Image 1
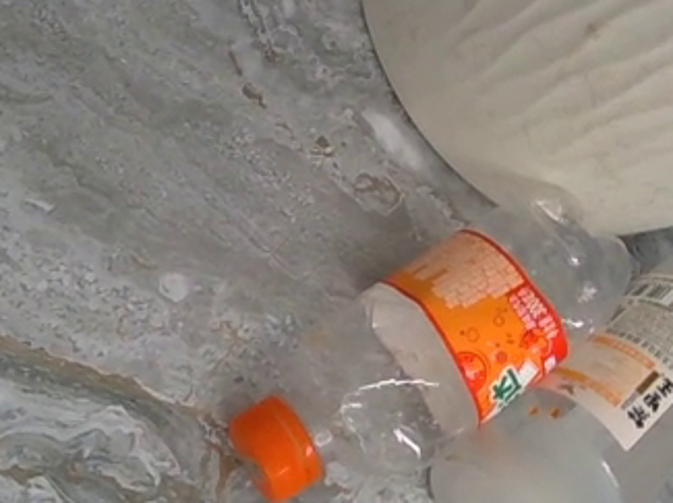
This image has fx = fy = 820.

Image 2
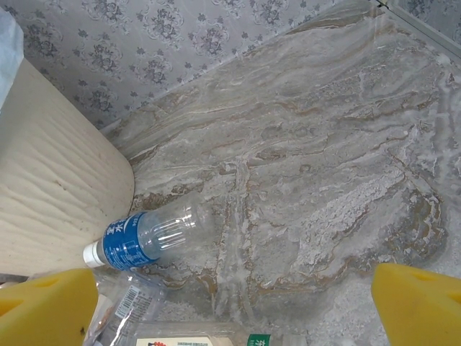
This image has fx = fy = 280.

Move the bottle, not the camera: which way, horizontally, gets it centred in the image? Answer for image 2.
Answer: Right.
